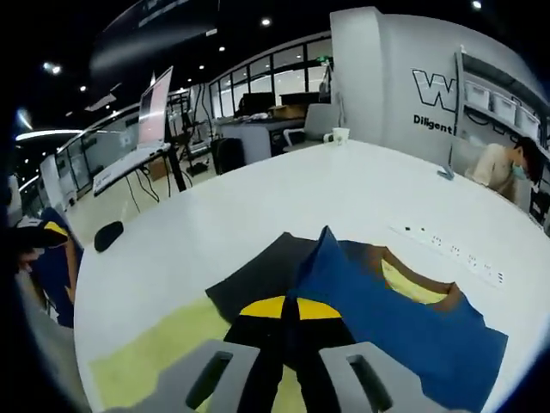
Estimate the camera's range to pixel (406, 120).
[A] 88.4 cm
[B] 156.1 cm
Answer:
[B] 156.1 cm
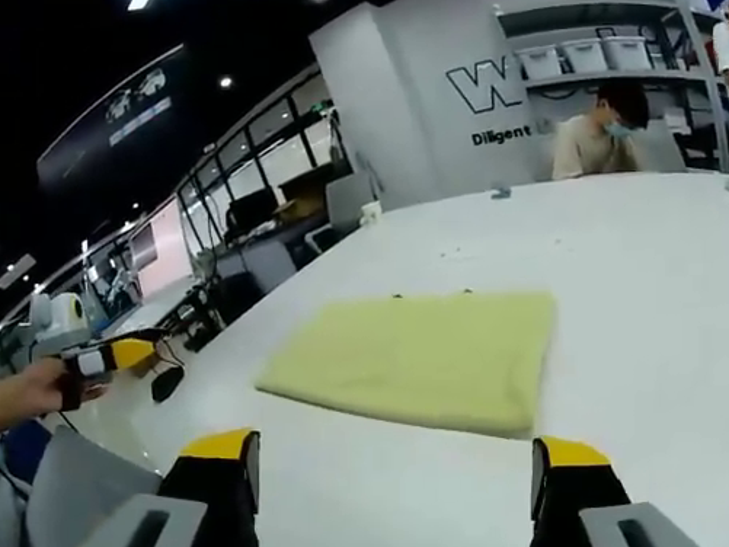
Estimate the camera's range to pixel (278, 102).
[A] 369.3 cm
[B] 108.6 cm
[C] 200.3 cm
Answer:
[A] 369.3 cm
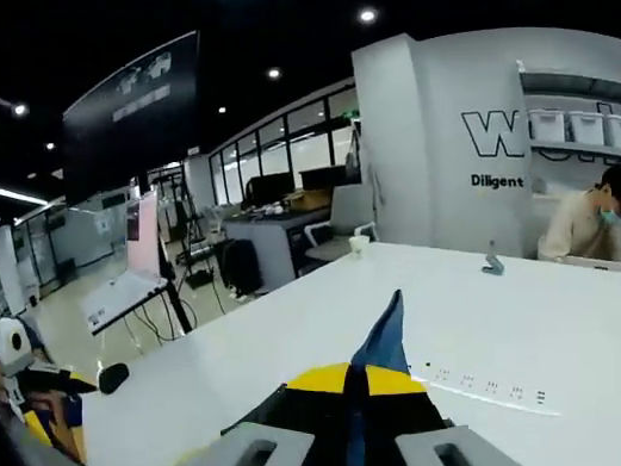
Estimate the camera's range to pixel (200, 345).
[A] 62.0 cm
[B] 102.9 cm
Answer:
[A] 62.0 cm
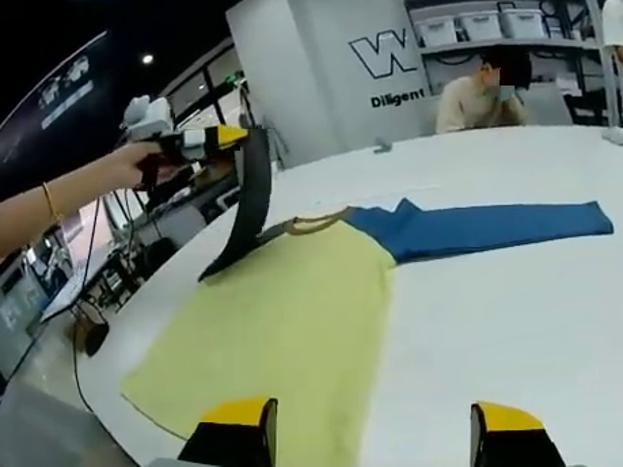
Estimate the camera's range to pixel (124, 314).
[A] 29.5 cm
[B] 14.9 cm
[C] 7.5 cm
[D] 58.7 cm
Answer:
[D] 58.7 cm
